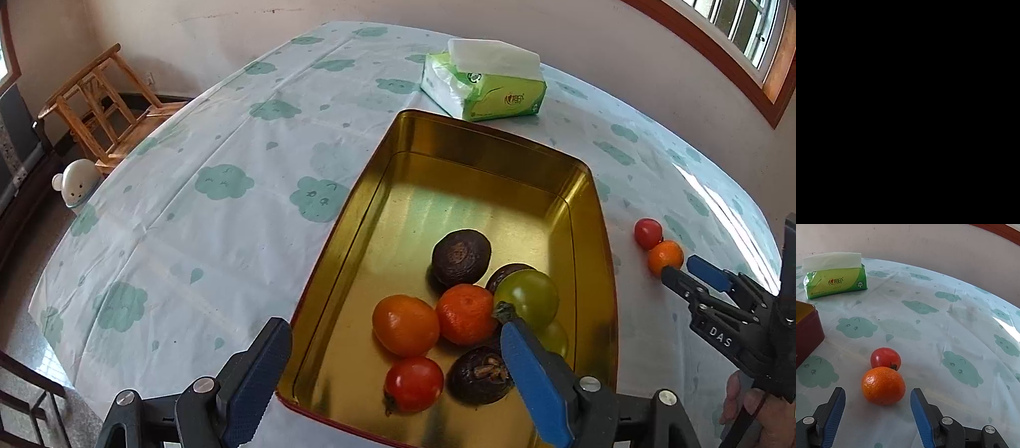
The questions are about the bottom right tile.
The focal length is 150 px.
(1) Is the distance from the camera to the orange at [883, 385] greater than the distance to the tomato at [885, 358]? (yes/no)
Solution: no
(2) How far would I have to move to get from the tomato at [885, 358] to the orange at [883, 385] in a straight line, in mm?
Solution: I'd say 37 millimeters.
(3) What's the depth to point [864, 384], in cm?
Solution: That's 12.8 centimeters.
